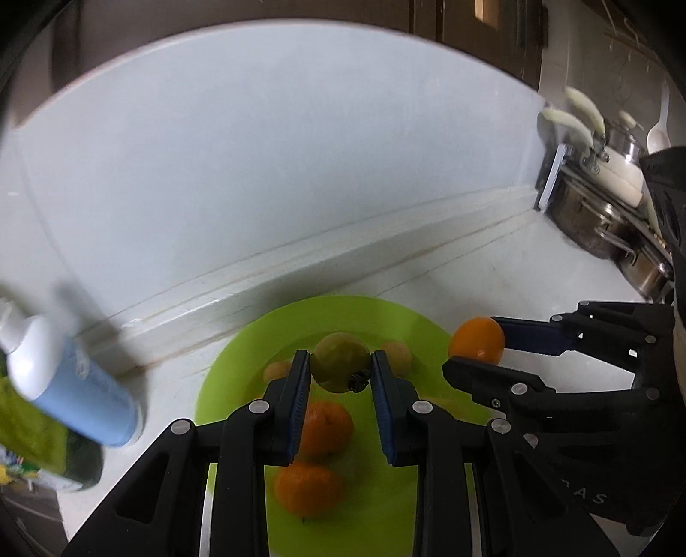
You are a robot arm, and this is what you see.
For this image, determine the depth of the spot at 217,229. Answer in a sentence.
In this image, the depth of the spot at 217,229 is roughly 184 mm.
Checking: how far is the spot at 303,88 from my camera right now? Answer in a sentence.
The distance between the lens and the spot at 303,88 is 142 mm.
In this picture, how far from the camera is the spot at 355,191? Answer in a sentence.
The camera depth at the spot at 355,191 is 229 mm.
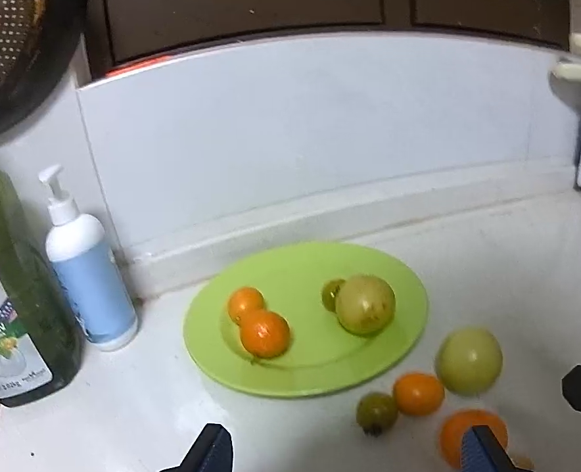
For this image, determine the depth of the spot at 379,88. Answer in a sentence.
In this image, the depth of the spot at 379,88 is roughly 452 mm.
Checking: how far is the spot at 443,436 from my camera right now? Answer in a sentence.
The distance between the lens and the spot at 443,436 is 207 mm.
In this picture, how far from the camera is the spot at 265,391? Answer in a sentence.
The camera depth at the spot at 265,391 is 271 mm.
